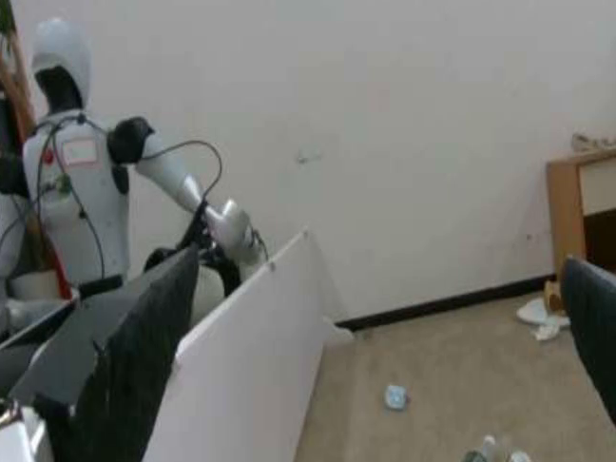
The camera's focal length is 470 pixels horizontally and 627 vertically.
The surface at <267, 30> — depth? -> 85 inches
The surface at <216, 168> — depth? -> 89 inches
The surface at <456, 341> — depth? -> 70 inches
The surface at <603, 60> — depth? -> 77 inches
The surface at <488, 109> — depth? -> 80 inches
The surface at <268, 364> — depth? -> 46 inches
